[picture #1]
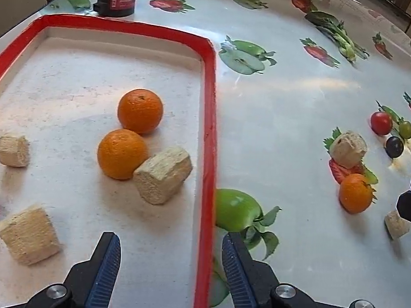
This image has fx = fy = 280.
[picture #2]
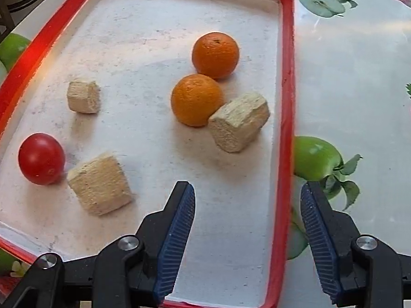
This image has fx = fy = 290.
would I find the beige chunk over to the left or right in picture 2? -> left
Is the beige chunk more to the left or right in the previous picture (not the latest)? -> left
